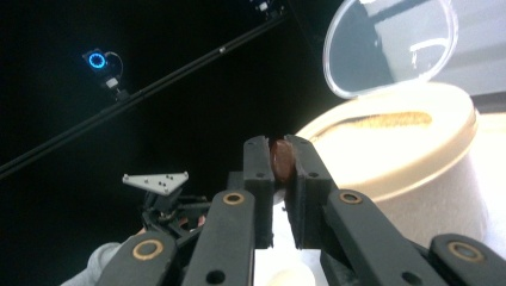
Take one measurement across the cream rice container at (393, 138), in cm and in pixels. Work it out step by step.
Actual span ≈ 19.3 cm
Opposite edges: (299, 131), (476, 114)
Span in pixels = sqrt((476 - 299)^2 + (131 - 114)^2) = 178 px
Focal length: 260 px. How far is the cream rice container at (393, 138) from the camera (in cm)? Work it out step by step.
Distance = focal length * actual span / span in pixels = 260 * 19.3 / 178 = 28.2 cm
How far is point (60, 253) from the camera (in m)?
1.016
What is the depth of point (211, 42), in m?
1.228
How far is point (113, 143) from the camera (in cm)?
106.9
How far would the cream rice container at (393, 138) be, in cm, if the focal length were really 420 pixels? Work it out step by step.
Distance = focal length * actual span / span in pixels = 420 * 19.3 / 178 = 45.5 cm
